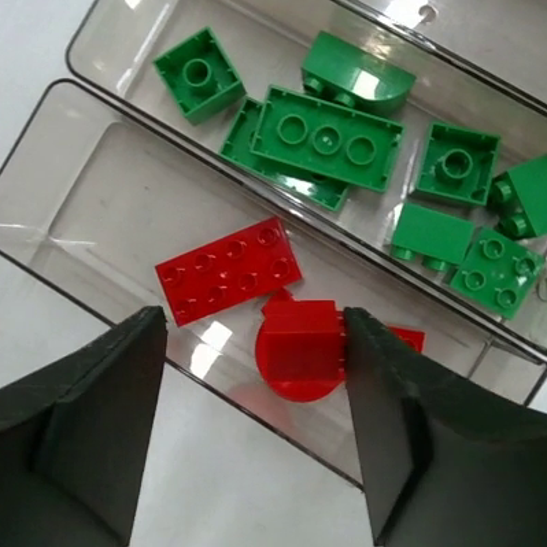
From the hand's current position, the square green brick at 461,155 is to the right.
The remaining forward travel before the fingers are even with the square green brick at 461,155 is 104 mm.
